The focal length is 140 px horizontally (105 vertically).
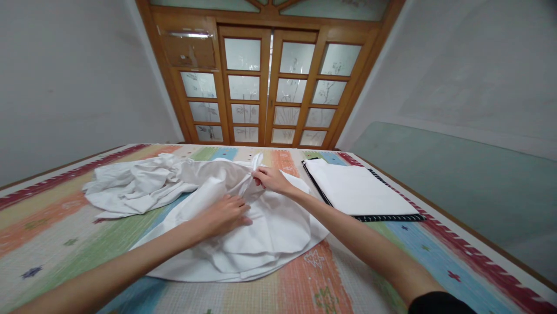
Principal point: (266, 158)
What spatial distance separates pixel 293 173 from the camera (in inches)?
24.34

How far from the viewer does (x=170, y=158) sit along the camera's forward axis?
477 millimetres

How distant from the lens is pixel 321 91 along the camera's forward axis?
5.984 ft

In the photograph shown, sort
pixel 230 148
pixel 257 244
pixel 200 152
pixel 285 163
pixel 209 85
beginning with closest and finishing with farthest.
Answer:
1. pixel 257 244
2. pixel 285 163
3. pixel 200 152
4. pixel 230 148
5. pixel 209 85

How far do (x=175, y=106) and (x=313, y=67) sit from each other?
1.92m

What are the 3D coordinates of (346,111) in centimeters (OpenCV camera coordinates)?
(118.0, -91.5, 199.7)

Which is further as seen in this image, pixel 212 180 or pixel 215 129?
pixel 215 129

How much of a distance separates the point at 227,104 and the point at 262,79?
633mm

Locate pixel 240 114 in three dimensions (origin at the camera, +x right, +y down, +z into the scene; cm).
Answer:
(-38.9, -86.2, 201.8)

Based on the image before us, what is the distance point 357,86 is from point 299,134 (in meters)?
1.08

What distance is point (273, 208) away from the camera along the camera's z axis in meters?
0.41

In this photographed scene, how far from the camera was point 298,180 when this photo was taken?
0.45 metres

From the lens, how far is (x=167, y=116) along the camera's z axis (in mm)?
1987

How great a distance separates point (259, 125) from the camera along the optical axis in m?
2.21

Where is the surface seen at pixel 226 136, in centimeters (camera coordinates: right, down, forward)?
(-67.7, -46.8, 228.7)

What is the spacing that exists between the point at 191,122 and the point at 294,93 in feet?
5.40

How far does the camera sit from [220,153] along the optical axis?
0.77 meters

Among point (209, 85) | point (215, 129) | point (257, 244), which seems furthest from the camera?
point (215, 129)

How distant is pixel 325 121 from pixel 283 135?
0.71 metres

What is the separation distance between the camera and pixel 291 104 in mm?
1960

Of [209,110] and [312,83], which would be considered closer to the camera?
[312,83]

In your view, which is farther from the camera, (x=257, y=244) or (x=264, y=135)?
(x=264, y=135)

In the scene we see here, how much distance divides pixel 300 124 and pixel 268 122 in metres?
0.50
